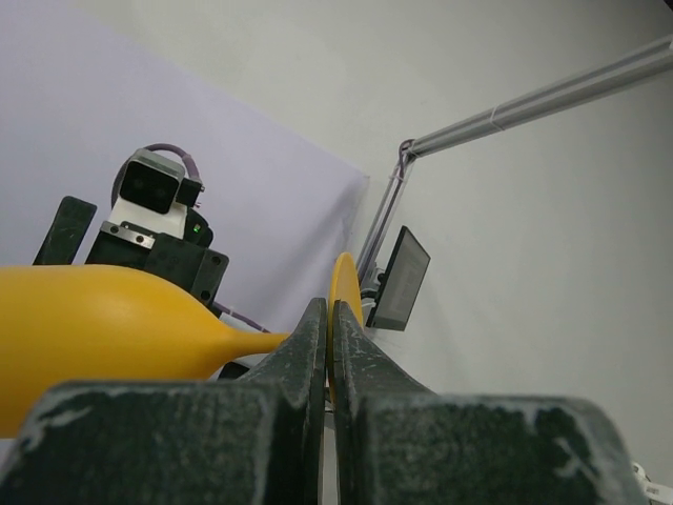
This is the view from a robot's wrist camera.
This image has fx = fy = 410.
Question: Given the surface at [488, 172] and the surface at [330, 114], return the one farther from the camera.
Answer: The surface at [488, 172].

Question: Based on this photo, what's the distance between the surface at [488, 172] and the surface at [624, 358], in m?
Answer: 0.99m.

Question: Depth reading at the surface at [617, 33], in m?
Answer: 1.49m.

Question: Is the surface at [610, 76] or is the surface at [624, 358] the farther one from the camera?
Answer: The surface at [624, 358].

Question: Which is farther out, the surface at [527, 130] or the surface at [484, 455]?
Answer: The surface at [527, 130].

